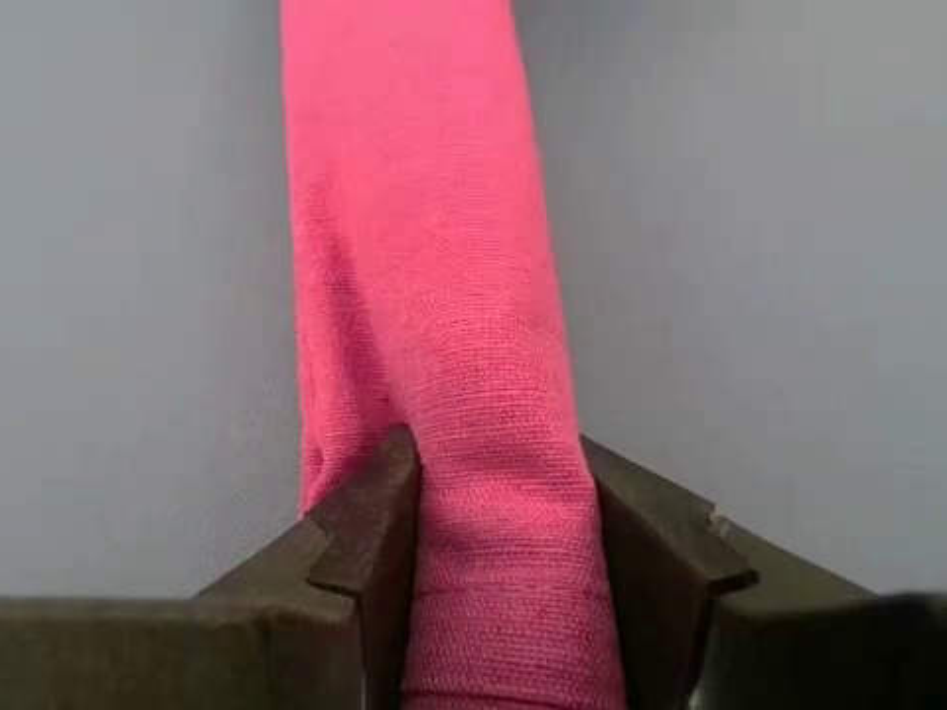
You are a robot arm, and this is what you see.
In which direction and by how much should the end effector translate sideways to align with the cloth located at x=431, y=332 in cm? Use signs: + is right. -0.9
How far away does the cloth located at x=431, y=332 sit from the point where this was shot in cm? 9.9
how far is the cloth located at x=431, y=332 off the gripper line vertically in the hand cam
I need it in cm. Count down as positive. -2.6
